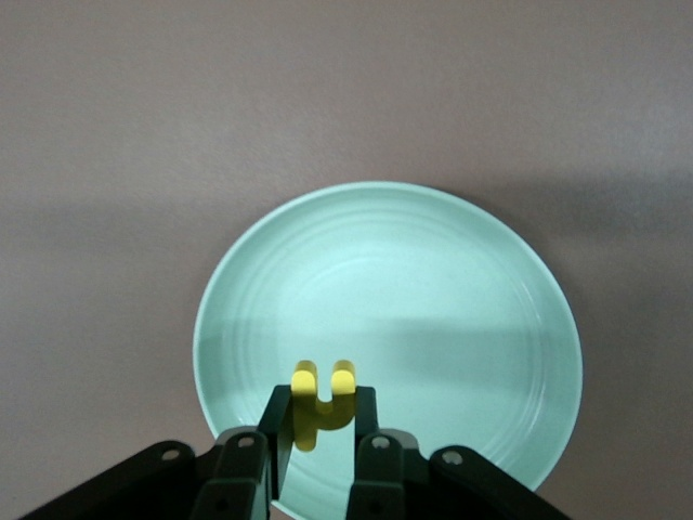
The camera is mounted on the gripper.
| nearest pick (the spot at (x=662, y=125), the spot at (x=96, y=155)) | spot at (x=662, y=125) |
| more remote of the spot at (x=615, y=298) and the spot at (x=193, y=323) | spot at (x=193, y=323) |
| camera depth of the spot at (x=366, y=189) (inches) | 7.9 |
